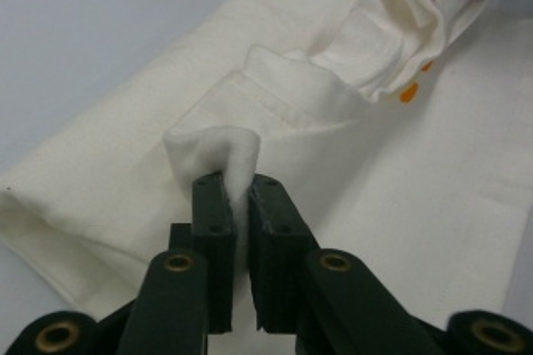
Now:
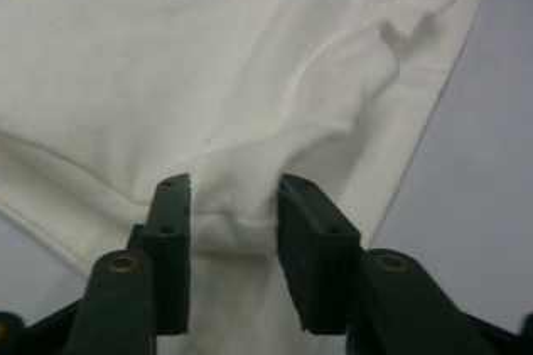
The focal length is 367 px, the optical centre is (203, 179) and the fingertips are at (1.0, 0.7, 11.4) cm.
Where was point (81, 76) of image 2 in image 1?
[167, 185]
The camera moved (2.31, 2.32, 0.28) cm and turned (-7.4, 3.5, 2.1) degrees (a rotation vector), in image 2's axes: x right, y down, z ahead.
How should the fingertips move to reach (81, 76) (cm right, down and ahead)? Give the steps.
Same point in image 1: (167, 185)
Lens distortion: small
Corrected for the turn = (167, 185) rotated by (7.4, -3.5, -2.1) degrees = (143, 139)
Disparity in y = 139 − 76 = 63 px
Pixels from centre = 139 − 179 = -40 px
Depth = (focal length × move down − pixels from centre × move ahead) / disparity = (367 × 2.32 − (-40) × 0.28) / 63 = (851.44 − (-11.2)) / 63 = 862.64 / 63 = 13.7 cm
Right of the camera = (x − centre x) × depth / focal length = (81 − 203) × 13.7 / 367 = -4.6 cm
Down from the camera = (y − centre y) × depth / focal length = (76 − 179) × 13.7 / 367 = -3.8 cm
From the fingertips = (right, down, depth) − fingertips = (-4.6, -3.8, 13.7) − (1.0, 0.7, 11.4) = (-5.6, -4.5, 2.3) cm
Is that point where the fingertips would close? no
